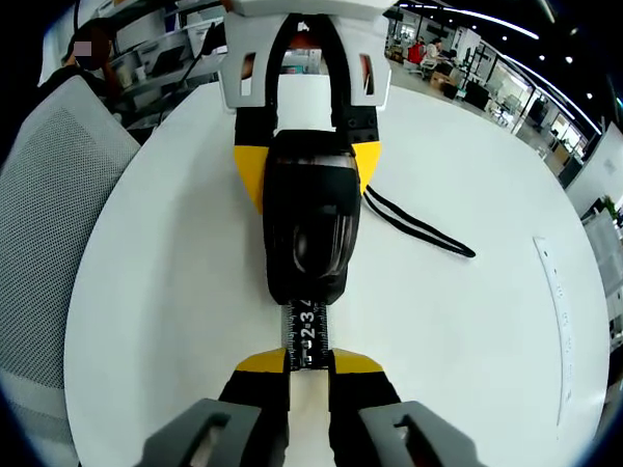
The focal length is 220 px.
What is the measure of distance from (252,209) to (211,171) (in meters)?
0.074

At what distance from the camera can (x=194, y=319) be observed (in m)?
0.125

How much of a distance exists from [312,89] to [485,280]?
0.398 meters

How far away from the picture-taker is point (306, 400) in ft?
0.338

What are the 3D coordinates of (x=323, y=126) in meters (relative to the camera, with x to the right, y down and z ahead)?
(0.016, -0.141, 0.262)

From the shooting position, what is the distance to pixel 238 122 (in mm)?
107

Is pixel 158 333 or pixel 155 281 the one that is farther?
pixel 155 281

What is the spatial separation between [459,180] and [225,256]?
27.9 centimetres

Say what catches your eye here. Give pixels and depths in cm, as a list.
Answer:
- case (309, 224): 9.6 cm

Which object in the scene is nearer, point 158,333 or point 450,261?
point 158,333

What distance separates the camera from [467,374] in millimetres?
109

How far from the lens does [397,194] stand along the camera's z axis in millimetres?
200

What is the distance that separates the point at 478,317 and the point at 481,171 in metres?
0.238

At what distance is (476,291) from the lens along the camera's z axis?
5.81 inches

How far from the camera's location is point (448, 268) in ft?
0.521

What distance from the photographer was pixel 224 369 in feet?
0.357

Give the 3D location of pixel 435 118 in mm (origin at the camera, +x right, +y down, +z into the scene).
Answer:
(242, -230, 338)

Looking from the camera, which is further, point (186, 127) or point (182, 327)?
point (186, 127)
